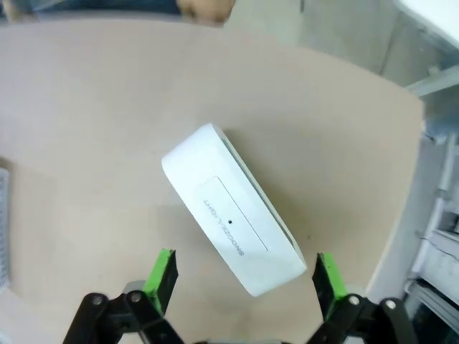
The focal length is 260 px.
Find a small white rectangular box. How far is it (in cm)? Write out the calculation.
Pixel: (229, 218)
Edges: (185, 140), (282, 284)
Apparent size = √((282 − 185)² + (284 − 140)²) = 174 px
Actual size ≈ 13.0 cm
Distance from the camera = focal length × actual size / apparent size = 260 × 13.0 / 174 = 19.4 cm
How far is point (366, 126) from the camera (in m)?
0.23
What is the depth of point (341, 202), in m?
0.24
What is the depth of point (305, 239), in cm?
24.2
